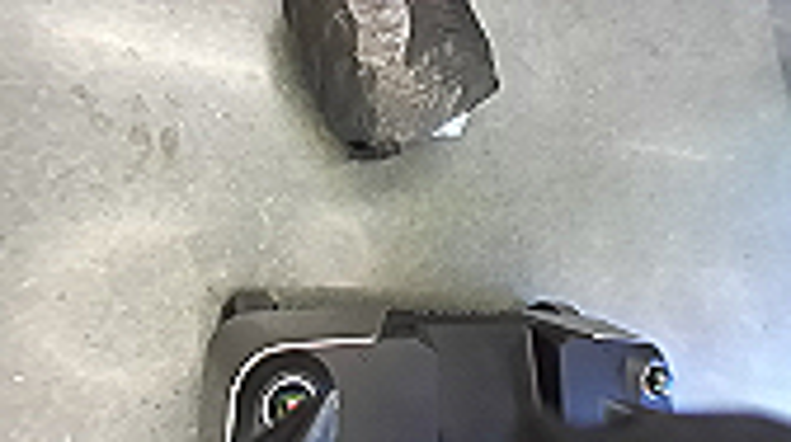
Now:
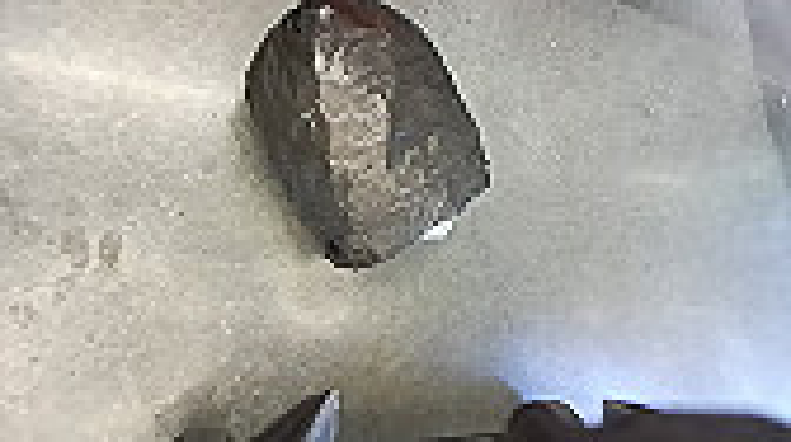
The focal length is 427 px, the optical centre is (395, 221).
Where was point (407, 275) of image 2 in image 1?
[424, 185]
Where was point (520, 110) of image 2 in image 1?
[531, 41]
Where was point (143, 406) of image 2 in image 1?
[198, 277]
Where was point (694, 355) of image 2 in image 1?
[695, 283]
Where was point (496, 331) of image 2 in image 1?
[505, 242]
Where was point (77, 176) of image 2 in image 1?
[140, 78]
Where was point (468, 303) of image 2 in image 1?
[479, 215]
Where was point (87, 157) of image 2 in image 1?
[148, 62]
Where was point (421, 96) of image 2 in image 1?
[438, 4]
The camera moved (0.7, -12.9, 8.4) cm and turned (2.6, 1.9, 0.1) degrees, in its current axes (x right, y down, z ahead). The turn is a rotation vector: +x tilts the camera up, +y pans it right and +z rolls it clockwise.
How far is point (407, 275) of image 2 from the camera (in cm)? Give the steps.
Same point in image 1: (424, 185)
Lens distortion: small
With the camera's turn undone = (424, 185) rotated by (-2.6, -1.9, -0.1) degrees = (410, 204)
Parallax in y = 204 - 275 = -71 px
Pixels from centre = 204 - 221 = -17 px
Depth = (focal length * move down - pixels from centre * move ahead) / parallax = (427 * (-12.9) - (-17) * 8.4) / (-71) = (-5508.3 - (-142.8)) / (-71) = -5365.5 / (-71) = 75.6 cm
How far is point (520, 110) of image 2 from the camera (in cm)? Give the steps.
Same point in image 1: (531, 41)
Lens distortion: small
With the camera's turn undone = (531, 41) rotated by (-2.6, -1.9, -0.1) degrees = (513, 65)
Parallax in y = 65 - 110 = -45 px
Pixels from centre = 65 - 221 = -156 px
Depth = (focal length * move down - pixels from centre * move ahead) / parallax = (427 * (-12.9) - (-156) * 8.4) / (-45) = (-5508.3 - (-1310.4)) / (-45) = -4197.9 / (-45) = 93.3 cm
